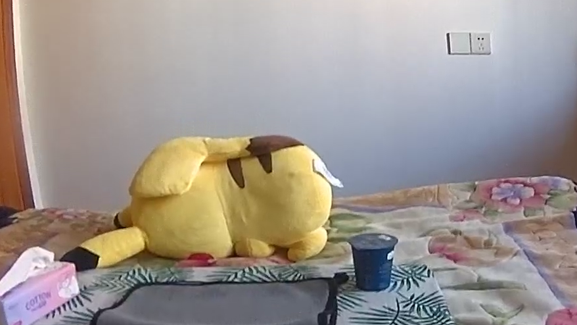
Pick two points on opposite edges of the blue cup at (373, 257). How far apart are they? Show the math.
Actual span ≈ 7.8 cm
Endpoints: (373, 233), (373, 291)
Span in the image = 291 − 233 = 58 px
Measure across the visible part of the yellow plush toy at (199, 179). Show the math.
Actual span ≈ 21.0 cm
Endpoints: (198, 137), (203, 252)
Span in the image = √((203 − 198)² + (252 − 137)²) = 115 px
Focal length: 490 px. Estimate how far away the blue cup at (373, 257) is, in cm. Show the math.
Distance = focal length × actual span ÷ span in the image = 490 × 7.8 ÷ 58 = 65.9 cm
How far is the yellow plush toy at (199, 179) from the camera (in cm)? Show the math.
Distance = focal length × actual span ÷ span in the image = 490 × 21.0 ÷ 115 = 89.5 cm
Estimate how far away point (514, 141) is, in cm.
173.1
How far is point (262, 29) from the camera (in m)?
1.722
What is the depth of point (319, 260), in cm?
84.0
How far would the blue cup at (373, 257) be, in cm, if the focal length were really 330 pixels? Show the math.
Distance = focal length × actual span ÷ span in the image = 330 × 7.8 ÷ 58 = 44.4 cm
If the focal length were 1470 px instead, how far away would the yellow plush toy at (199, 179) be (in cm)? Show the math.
Distance = focal length × actual span ÷ span in the image = 1470 × 21.0 ÷ 115 = 268.4 cm
